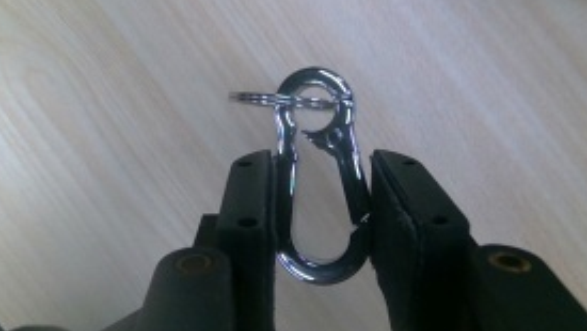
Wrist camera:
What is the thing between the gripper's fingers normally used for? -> It is normally used for quickly clipping things together, such as keys or straps.
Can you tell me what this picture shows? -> A black two-fingered gripper is holding a shiny silver carabiner with a small metal ring on it, above a pale wood-grain surface.
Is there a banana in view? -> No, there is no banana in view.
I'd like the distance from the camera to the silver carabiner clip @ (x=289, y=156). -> Approximately 12.0 cm
